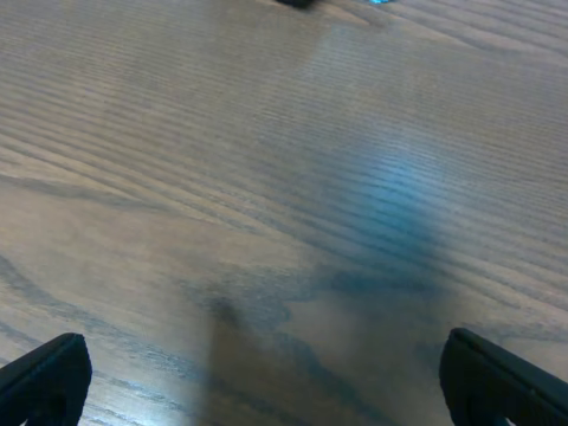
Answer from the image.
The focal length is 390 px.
(1) Next, the distance between the surface at (31, 361) and the surface at (539, 291).
A. 217 mm
B. 786 mm
C. 511 mm
D. 333 mm
Solution: A.
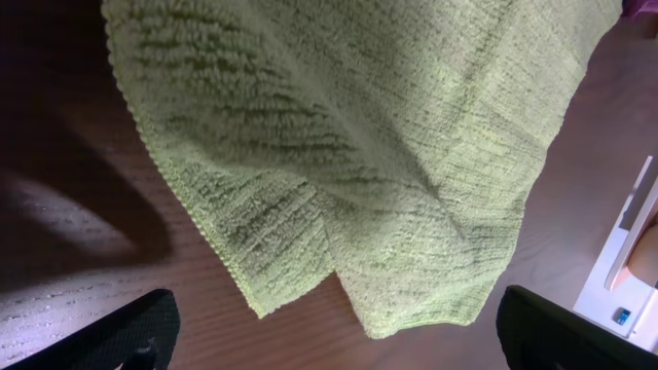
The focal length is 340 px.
(2) Next, the distance between the surface at (419, 259) and the surface at (223, 234).
A. 151 mm
B. 78 mm
C. 293 mm
D. 567 mm
Solution: B.
